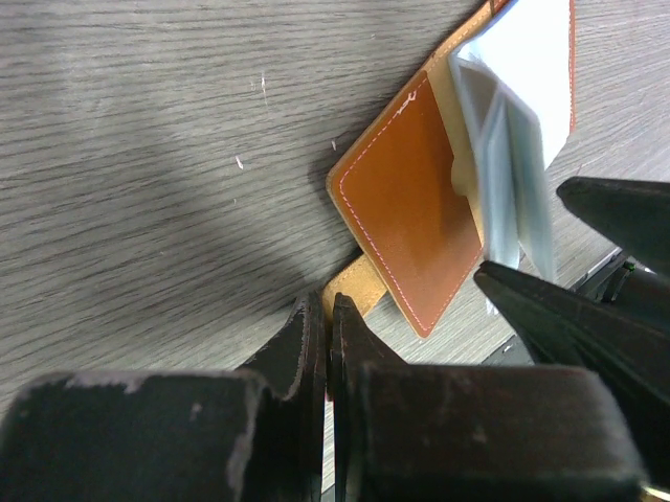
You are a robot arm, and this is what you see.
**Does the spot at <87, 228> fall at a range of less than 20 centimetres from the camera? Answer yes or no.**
yes

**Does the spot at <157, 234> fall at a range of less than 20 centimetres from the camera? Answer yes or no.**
yes

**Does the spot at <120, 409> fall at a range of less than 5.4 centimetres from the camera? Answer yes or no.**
yes

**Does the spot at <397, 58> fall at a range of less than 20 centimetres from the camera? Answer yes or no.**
yes

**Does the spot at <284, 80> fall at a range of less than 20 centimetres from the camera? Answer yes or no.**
yes

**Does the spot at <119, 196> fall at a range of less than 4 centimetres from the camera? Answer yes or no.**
no

